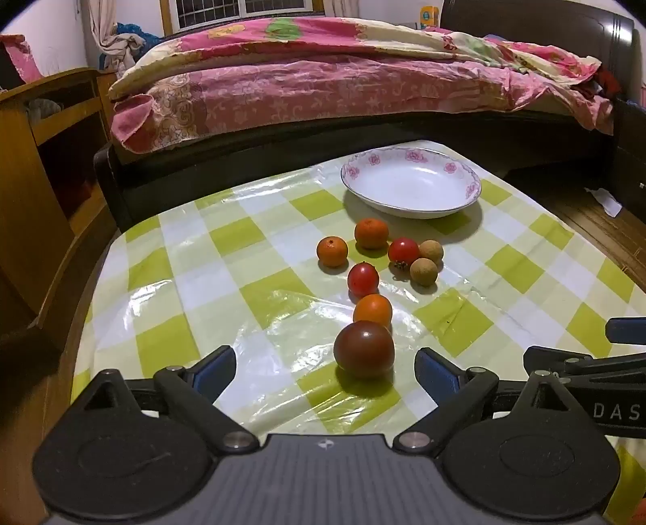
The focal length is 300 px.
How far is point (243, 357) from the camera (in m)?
0.224
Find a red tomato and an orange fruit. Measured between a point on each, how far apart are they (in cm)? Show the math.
Red tomato: pixel (362, 278), depth ~ 25.6 cm
Orange fruit: pixel (333, 248), depth ~ 28.3 cm
Difference across the image ~ 3.7 cm
Depth difference = 28.3 - 25.6 = 2.7 cm
Straight-line distance = sqrt(difference across the image**2 + depth difference**2) = sqrt(3.7**2 + 2.7**2) = 4.6 cm
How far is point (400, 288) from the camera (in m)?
0.271
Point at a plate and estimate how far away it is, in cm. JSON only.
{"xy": [411, 183], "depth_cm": 39.3}
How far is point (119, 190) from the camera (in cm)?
34.6
